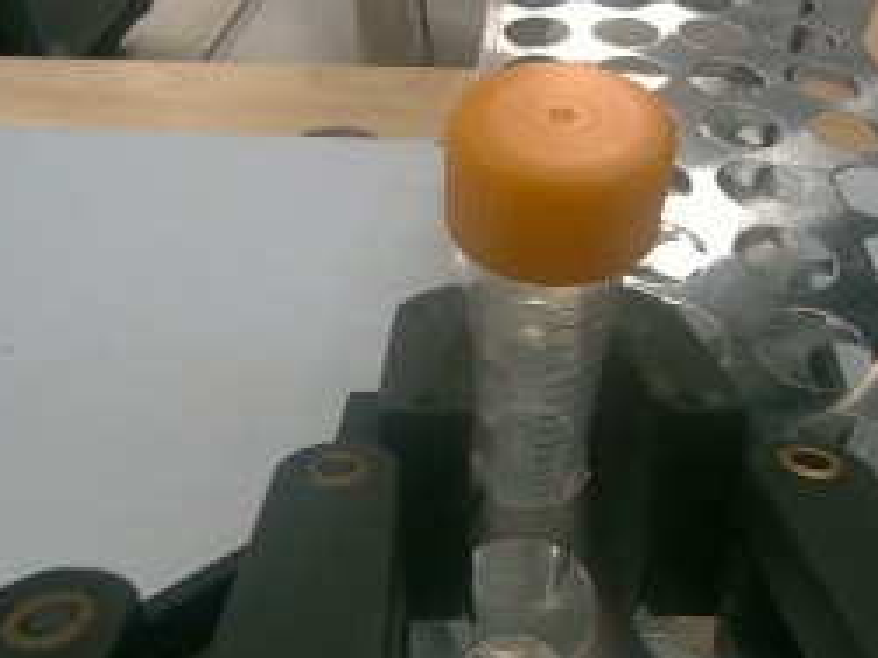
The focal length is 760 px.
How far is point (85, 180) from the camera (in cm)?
28.1
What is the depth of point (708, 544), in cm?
7.8
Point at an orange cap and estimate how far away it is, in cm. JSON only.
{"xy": [561, 138], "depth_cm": 5.7}
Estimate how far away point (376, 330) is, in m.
0.230
